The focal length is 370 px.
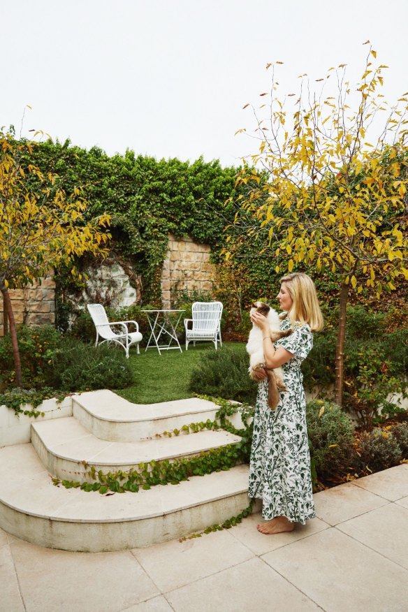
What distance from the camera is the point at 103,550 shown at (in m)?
2.33

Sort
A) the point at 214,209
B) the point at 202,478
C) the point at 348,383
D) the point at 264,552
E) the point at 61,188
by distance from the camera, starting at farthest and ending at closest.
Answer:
the point at 214,209 → the point at 61,188 → the point at 348,383 → the point at 202,478 → the point at 264,552

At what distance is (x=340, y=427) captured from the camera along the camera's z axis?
3256 millimetres

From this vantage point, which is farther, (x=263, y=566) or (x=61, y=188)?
(x=61, y=188)

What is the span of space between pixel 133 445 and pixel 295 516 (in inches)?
56.0

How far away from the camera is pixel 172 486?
2729 millimetres

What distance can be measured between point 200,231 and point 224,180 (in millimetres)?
1427

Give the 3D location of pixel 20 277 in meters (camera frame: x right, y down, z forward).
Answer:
(-2.30, -0.35, 4.66)

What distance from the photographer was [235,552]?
2256 millimetres

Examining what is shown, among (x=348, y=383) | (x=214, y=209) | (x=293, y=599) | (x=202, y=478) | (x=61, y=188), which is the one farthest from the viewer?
(x=214, y=209)

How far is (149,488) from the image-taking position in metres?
2.70

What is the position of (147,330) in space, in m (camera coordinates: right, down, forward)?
(-1.30, 0.57, 8.52)

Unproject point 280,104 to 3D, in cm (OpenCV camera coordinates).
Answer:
(70, -184, 339)

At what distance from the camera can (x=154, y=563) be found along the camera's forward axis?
219 cm

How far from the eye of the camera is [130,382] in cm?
484

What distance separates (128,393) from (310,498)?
2532 mm

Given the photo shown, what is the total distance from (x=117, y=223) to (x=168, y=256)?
4.85ft

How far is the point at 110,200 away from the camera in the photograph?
8305 millimetres

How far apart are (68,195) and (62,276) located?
68.4 inches

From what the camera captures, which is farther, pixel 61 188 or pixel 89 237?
pixel 61 188

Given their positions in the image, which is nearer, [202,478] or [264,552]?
[264,552]

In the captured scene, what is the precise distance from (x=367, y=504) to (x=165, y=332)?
6240 millimetres

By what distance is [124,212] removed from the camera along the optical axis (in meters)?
8.54
